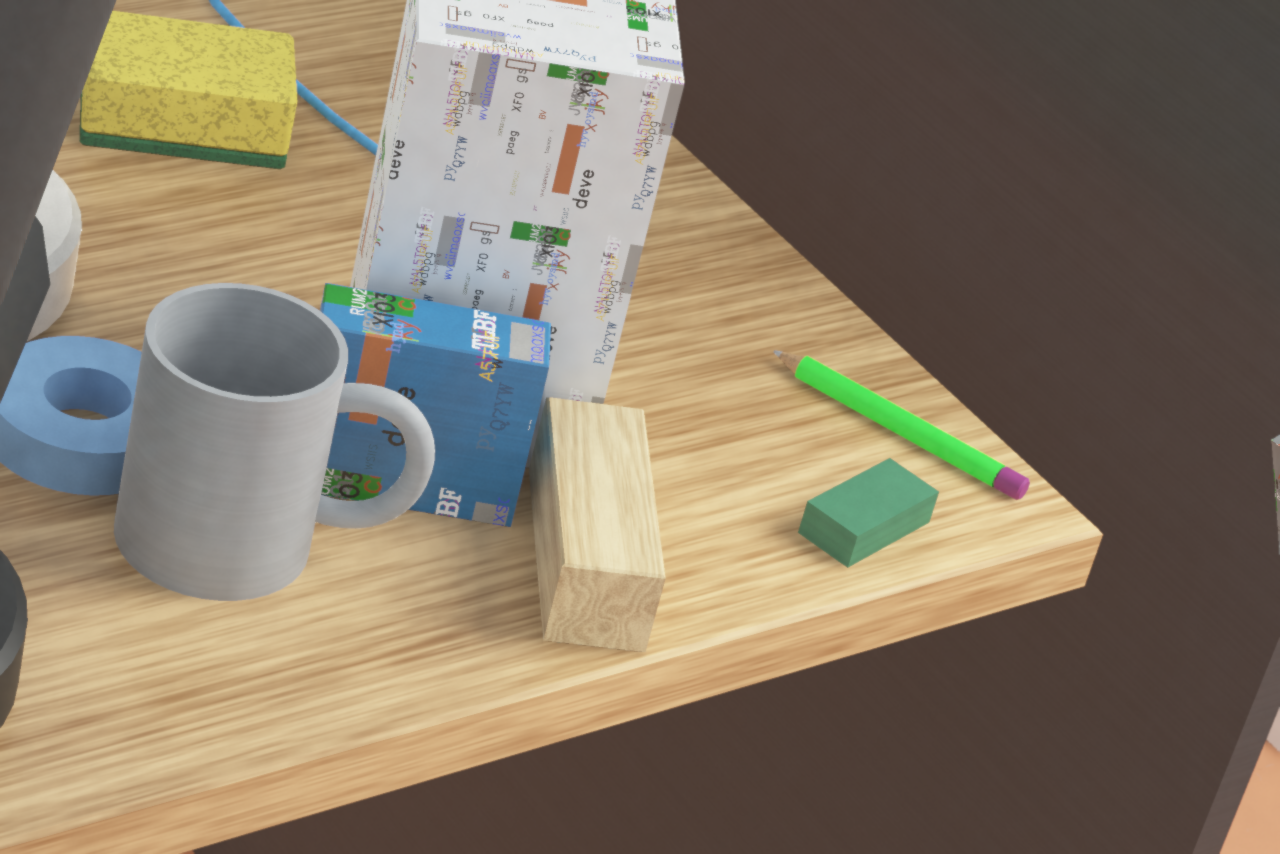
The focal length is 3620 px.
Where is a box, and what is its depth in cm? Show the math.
Pixel: (525, 167)
Endpoints: (370, 188), (643, 242)
Size in pixels = √((643 - 370)² + (242 - 188)²) = 278 px
Real size ≈ 10.4 cm
Depth = focal length × real size / size in pixels = 3620 × 10.4 / 278 = 135.4 cm
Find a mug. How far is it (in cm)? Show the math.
Pixel: (245, 457)
Endpoints: (130, 426), (430, 474)
Size in pixels = √((430 - 130)² + (474 - 426)²) = 304 px
Real size ≈ 10.6 cm
Depth = focal length × real size / size in pixels = 3620 × 10.6 / 304 = 126.2 cm
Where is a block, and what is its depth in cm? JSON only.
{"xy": [595, 526], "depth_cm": 128.5}
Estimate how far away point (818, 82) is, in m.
1.70
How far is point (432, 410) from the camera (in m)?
1.30
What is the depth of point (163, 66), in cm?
147.9
